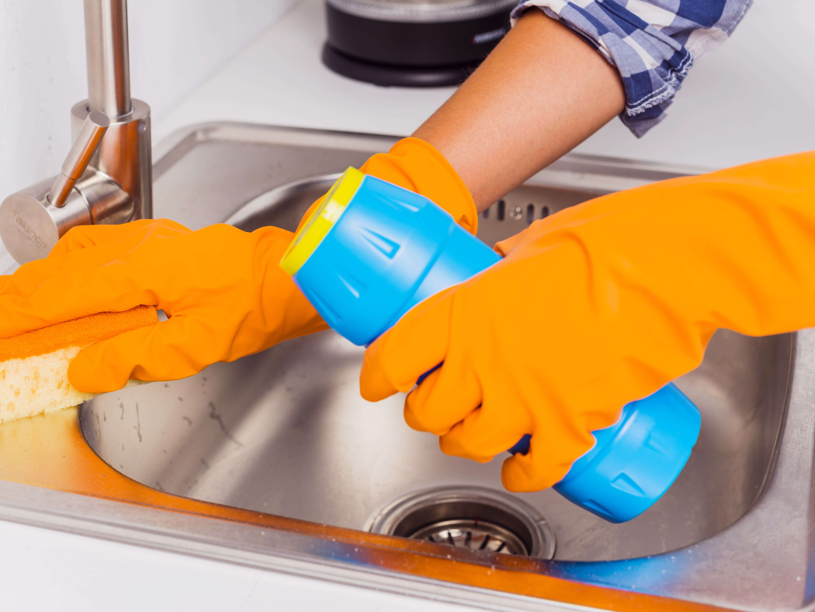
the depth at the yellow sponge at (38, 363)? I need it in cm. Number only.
66.7
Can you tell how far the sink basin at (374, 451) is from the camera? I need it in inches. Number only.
34.3
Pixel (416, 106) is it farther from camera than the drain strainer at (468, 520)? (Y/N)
Y
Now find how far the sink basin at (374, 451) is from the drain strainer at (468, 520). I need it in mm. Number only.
72
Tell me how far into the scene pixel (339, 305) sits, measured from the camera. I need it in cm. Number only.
60.3
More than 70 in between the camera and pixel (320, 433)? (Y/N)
N
